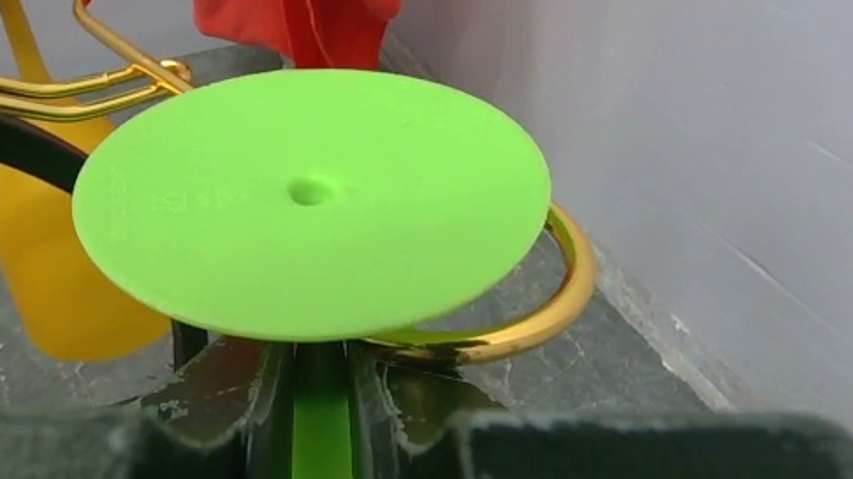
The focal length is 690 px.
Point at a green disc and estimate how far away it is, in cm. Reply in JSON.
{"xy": [282, 203], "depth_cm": 10.1}
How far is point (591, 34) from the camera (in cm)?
40.1
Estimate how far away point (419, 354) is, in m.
0.094
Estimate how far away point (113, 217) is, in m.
0.098
